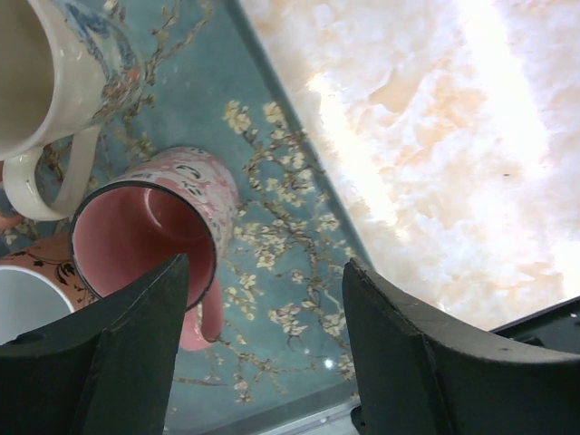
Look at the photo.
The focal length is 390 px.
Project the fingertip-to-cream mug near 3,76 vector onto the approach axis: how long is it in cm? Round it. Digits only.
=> 15
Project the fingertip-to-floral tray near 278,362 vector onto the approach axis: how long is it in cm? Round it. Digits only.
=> 6
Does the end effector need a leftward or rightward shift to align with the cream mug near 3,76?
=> left
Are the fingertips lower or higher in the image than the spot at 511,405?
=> higher
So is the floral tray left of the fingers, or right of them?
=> right
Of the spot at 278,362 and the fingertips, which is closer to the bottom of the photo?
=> the spot at 278,362
